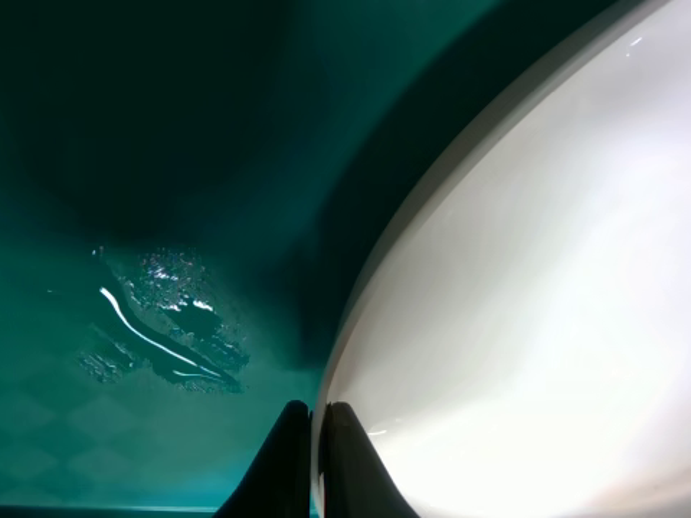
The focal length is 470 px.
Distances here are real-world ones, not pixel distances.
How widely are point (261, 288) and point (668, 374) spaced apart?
114 millimetres

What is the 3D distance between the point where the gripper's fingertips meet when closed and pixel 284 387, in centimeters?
1.5

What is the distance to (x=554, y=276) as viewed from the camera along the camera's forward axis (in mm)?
103

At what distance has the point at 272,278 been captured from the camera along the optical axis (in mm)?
90

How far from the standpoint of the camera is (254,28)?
66 millimetres

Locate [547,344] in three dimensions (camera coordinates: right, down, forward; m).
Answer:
(0.048, 0.020, 0.114)

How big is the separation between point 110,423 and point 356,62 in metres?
0.094

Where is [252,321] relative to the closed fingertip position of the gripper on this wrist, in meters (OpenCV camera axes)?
(-0.012, -0.021, 0.000)

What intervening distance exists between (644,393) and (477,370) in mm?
56

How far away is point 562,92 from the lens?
8.0 cm

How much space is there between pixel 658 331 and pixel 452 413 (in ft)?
0.179

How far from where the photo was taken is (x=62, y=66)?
0.211 ft

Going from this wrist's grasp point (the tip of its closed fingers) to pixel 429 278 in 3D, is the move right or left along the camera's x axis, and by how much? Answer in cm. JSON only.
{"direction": "right", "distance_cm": 2.4}

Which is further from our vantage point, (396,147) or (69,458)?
(69,458)

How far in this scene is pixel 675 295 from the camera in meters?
0.114

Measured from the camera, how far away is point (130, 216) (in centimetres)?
7.8

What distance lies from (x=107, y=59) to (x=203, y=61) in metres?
0.014

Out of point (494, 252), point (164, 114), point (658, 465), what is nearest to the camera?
point (164, 114)

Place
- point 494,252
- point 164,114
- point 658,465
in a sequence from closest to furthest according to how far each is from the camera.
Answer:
point 164,114 → point 494,252 → point 658,465

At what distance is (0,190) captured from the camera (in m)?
0.072

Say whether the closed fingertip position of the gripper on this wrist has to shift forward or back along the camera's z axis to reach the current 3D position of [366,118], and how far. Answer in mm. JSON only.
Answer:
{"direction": "back", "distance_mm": 19}

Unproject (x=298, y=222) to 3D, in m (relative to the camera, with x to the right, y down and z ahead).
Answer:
(-0.009, -0.007, 0.084)

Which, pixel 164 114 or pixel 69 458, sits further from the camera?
pixel 69 458

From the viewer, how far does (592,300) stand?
10.9cm

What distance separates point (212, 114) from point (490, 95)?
0.148ft

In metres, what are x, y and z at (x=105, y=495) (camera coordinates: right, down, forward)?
(-0.063, 0.062, 0.118)
